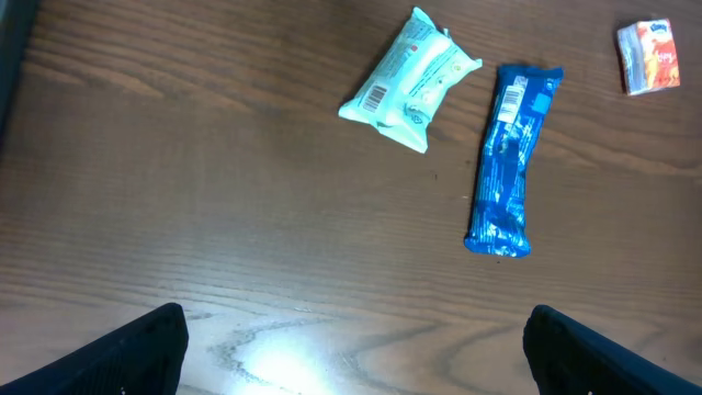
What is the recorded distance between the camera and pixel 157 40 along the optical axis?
0.990 feet

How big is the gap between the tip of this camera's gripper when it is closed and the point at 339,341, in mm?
258

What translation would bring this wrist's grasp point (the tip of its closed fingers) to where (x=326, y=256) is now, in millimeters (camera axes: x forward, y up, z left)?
(235, -20, 25)

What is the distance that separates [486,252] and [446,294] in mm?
57

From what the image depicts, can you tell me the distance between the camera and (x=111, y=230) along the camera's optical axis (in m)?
0.293

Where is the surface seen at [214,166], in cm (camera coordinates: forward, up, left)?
(31.1, 2.8, 12.2)

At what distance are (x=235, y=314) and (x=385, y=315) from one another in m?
0.138

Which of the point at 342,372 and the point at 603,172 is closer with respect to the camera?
the point at 342,372

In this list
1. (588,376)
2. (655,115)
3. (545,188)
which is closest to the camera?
(588,376)

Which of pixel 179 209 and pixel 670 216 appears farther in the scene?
pixel 670 216

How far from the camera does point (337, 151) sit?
333 mm

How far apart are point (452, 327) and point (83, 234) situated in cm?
34.2

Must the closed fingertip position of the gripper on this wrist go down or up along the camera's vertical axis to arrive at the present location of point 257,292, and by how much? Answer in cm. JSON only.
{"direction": "down", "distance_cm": 5.0}

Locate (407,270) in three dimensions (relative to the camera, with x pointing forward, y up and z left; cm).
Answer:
(34.7, -7.0, -5.2)

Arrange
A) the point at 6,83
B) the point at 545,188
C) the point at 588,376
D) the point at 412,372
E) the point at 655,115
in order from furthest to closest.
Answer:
the point at 655,115, the point at 545,188, the point at 412,372, the point at 6,83, the point at 588,376

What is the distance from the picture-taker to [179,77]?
0.305 metres

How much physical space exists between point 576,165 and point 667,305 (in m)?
0.206

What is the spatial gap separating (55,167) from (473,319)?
40.0 centimetres

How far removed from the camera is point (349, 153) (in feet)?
1.102

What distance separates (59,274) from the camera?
28.5 centimetres

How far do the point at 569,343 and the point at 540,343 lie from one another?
0.043 feet

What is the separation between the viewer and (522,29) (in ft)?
1.235

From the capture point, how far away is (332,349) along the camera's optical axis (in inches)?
13.05

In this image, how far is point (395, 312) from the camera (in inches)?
13.55

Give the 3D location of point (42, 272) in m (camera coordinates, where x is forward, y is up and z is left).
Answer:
(0.283, -0.059, 0.250)

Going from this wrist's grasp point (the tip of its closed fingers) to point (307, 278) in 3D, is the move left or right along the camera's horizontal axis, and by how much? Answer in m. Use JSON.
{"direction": "left", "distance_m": 0.042}
